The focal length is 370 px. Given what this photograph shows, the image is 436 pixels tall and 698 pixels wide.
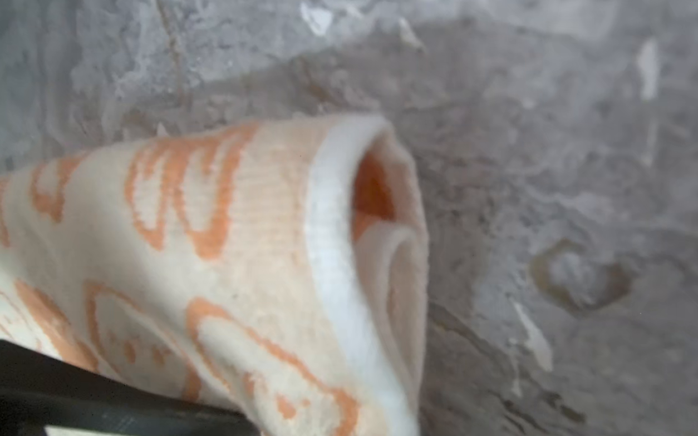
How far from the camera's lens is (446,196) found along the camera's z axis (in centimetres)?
6.7

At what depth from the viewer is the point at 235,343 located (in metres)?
0.09

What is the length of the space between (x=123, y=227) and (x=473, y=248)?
8.3cm

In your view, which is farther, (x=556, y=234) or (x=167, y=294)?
(x=167, y=294)

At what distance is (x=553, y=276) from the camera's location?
60 mm

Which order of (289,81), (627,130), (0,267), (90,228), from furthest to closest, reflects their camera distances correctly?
(0,267)
(90,228)
(289,81)
(627,130)

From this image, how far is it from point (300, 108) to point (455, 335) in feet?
0.18

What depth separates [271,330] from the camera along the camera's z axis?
0.08 meters

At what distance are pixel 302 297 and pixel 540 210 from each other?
4.3cm

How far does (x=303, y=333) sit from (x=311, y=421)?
2.6 centimetres

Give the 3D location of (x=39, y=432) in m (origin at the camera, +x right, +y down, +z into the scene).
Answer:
(-0.083, 0.055, 0.102)

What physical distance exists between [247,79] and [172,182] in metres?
0.03

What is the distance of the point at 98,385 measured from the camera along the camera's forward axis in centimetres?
10.4

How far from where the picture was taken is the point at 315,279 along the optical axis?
6.3 centimetres

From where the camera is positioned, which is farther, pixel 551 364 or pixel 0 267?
pixel 0 267

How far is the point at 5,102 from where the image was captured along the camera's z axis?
16.0cm

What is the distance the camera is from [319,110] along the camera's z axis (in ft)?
0.26

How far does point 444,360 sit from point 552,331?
2.3 centimetres

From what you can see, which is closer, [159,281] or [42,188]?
[159,281]

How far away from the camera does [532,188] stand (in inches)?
2.31

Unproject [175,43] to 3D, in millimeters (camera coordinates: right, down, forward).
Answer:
(-41, -38, 97)

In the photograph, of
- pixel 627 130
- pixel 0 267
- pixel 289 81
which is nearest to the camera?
pixel 627 130

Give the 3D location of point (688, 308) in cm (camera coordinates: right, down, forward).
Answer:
(5.0, 1.2, 5.0)
